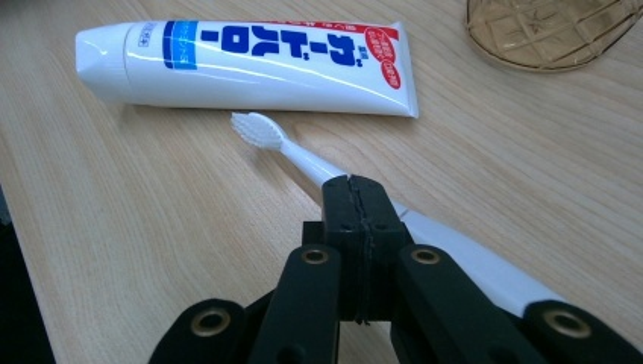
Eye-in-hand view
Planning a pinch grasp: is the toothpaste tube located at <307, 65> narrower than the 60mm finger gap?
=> yes
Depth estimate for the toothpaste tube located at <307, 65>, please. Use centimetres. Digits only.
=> 14.2
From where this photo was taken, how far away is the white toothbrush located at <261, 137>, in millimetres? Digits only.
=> 134
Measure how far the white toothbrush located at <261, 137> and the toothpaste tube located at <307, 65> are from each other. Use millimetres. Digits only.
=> 37
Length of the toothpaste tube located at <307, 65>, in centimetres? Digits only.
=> 15.2
